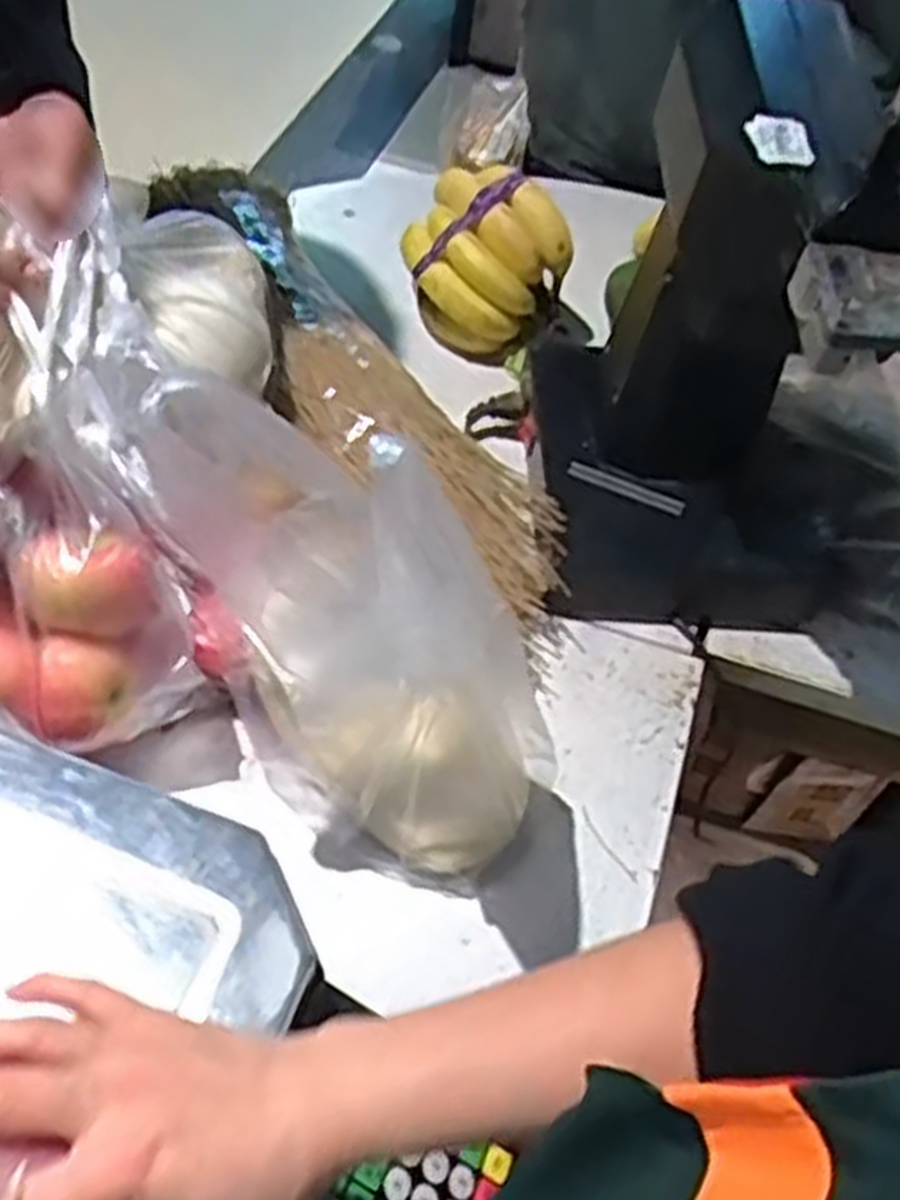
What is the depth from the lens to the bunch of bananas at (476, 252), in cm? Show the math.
Edges: (540, 185), (431, 334)
True size across the view: about 16.7 cm
Apparent size = sqrt((540 - 431)^2 + (334 - 185)^2) = 185 px
Focal length: about 1140 px
Depth = focal length * true size / apparent size = 1140 * 16.7 / 185 = 102.9 cm
